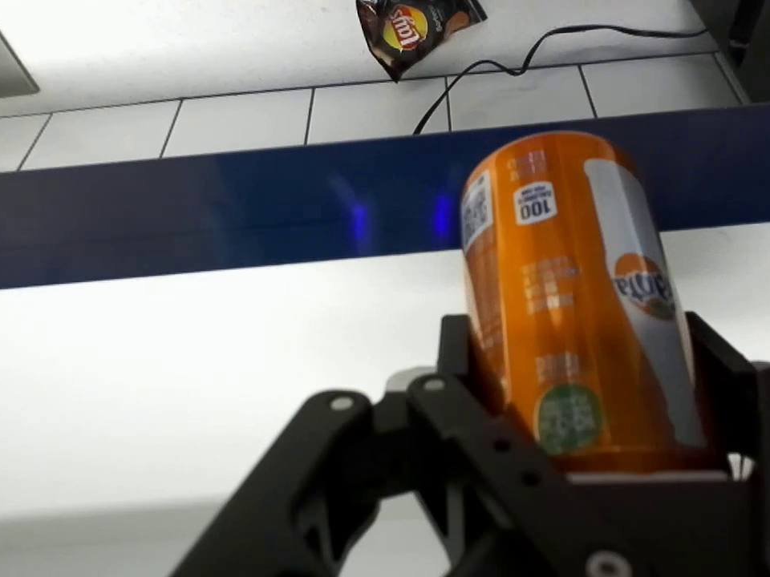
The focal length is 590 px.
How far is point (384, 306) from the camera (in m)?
0.247
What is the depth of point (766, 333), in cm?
27.8
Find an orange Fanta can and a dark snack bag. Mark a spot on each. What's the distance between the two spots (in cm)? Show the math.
Orange Fanta can: pixel (557, 264), depth ≈ 14.0 cm
Dark snack bag: pixel (417, 36), depth ≈ 79.5 cm
Gap across the image ≈ 34.0 cm
Depth gap = 79.5 - 14.0 = 65.5 cm
Distance = sqrt(gap across the image^2 + depth gap^2) = sqrt(34.0^2 + 65.5^2) = 73.8 cm
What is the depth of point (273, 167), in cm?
25.9
